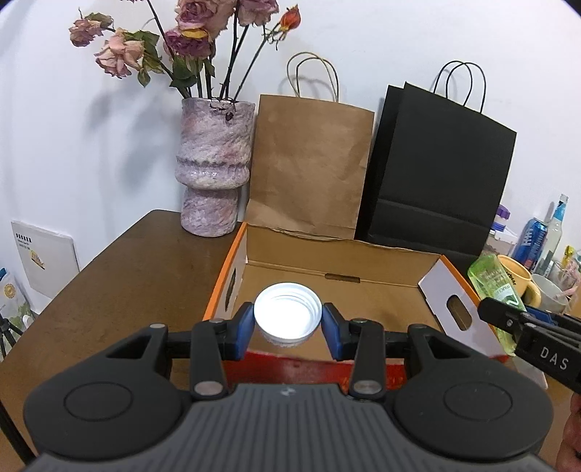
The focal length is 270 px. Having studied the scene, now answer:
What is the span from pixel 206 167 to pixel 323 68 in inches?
11.19

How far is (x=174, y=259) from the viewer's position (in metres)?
0.397

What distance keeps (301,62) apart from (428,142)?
26.9cm

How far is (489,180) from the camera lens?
1.256 ft

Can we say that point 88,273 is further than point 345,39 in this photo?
No

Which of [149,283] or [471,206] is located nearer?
[149,283]

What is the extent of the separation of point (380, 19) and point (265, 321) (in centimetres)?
55.1

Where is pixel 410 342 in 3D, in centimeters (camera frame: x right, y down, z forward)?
(4.5, 3.7, 8.8)

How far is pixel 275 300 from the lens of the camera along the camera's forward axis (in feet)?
0.503

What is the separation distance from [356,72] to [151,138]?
441 millimetres

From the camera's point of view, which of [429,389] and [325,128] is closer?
[429,389]

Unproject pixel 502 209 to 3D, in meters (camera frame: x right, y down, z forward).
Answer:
(0.428, -0.066, 0.417)

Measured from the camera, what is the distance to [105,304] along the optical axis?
27.9 cm

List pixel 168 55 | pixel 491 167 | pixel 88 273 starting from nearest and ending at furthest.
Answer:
pixel 88 273, pixel 168 55, pixel 491 167

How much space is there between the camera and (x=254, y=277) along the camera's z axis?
0.390 metres

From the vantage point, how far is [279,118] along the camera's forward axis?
1.432 feet

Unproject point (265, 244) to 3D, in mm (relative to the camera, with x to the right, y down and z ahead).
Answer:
(-34, 4, 401)

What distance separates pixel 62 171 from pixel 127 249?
1.469 feet

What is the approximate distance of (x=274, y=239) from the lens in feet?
1.303

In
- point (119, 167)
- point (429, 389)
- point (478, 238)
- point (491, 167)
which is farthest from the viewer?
point (119, 167)

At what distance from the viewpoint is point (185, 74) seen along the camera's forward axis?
0.343 metres

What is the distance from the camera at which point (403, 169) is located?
398 mm

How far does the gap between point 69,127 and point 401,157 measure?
778 mm
